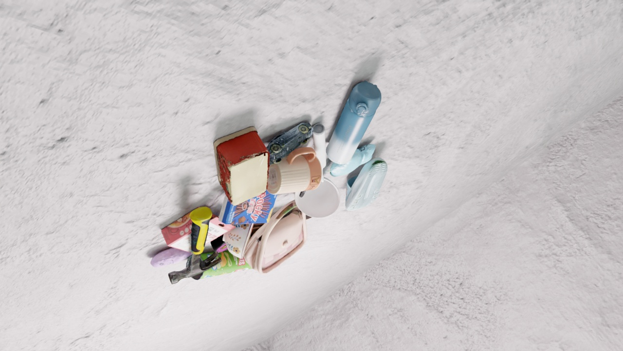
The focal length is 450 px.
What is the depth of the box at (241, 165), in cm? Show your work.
Edges: (231, 133), (254, 197)
Real size across the view ~ 13.0 cm
Apparent size = sqrt((254 - 231)**2 + (197 - 133)**2) = 68 px
Distance = focal length * real size / apparent size = 450 * 13.0 / 68 = 86.0 cm
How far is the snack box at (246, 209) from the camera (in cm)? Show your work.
Edges: (220, 209), (273, 206)
Real size across the view ~ 12.1 cm
Apparent size = sqrt((273 - 220)**2 + (209 - 206)**2) = 53 px
Distance = focal length * real size / apparent size = 450 * 12.1 / 53 = 102.7 cm
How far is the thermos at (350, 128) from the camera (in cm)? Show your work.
Edges: (371, 83), (335, 163)
Real size across the view ~ 18.4 cm
Apparent size = sqrt((371 - 335)**2 + (163 - 83)**2) = 88 px
Distance = focal length * real size / apparent size = 450 * 18.4 / 88 = 94.1 cm
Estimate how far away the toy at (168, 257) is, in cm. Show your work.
Edges: (150, 261), (191, 252)
Real size across the view ~ 10.1 cm
Apparent size = sqrt((191 - 150)**2 + (261 - 252)**2) = 42 px
Distance = focal length * real size / apparent size = 450 * 10.1 / 42 = 108.2 cm
